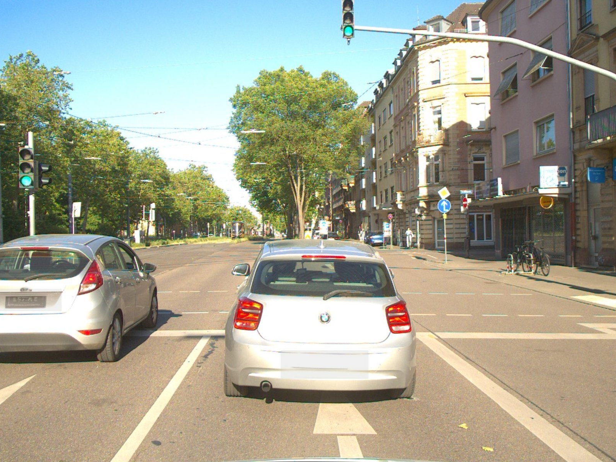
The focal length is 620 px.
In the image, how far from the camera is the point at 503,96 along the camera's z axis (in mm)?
32214

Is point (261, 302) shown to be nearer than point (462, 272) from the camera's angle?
Yes

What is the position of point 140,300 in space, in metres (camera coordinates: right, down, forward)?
(-2.28, 0.90, 8.47)

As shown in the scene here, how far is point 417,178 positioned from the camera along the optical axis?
52484mm

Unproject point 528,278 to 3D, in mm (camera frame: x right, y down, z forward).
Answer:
(6921, 1430, 19582)

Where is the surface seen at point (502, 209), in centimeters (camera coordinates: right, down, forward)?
(1025, -107, 3278)

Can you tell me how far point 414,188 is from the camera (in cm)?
5273

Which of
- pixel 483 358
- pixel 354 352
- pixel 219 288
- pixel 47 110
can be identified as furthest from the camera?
pixel 47 110

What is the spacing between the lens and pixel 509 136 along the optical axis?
31724 mm

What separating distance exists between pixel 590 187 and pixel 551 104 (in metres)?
4.46

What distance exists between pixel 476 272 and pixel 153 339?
16.8 metres

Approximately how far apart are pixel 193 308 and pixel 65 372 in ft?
17.9

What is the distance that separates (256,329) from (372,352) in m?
0.99

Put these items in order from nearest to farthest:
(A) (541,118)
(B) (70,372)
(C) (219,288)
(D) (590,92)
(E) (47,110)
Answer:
(B) (70,372) → (C) (219,288) → (D) (590,92) → (A) (541,118) → (E) (47,110)

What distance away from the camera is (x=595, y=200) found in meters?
23.5

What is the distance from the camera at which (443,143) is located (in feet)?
155

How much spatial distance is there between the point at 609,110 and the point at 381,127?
50140mm

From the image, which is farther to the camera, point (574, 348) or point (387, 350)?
point (574, 348)

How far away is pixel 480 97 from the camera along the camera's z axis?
4785 cm

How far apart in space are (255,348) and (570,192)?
74.2ft

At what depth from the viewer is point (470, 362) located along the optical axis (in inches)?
294

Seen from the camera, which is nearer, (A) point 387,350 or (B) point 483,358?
(A) point 387,350

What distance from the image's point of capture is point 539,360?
762 cm
